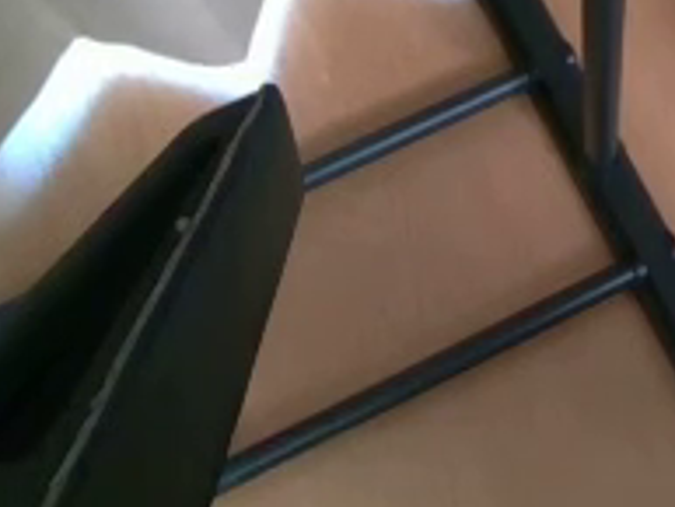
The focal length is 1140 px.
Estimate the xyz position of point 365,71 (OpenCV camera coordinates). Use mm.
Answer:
(23, -140, 898)

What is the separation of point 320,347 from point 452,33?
0.260 meters

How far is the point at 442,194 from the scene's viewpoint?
85.2 centimetres

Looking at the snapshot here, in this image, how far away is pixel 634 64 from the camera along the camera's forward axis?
33.62 inches

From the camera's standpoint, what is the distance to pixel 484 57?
878 millimetres

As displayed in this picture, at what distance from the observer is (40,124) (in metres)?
0.935

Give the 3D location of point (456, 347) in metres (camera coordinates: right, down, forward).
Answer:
(0.083, 0.064, 0.807)

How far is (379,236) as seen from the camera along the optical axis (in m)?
0.853

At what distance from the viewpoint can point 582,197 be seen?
826 mm

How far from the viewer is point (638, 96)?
845 mm

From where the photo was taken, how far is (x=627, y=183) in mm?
794

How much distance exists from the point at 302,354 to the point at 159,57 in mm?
262

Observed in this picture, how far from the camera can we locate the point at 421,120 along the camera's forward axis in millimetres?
857

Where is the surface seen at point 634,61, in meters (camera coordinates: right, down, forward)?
(0.225, -0.148, 0.855)
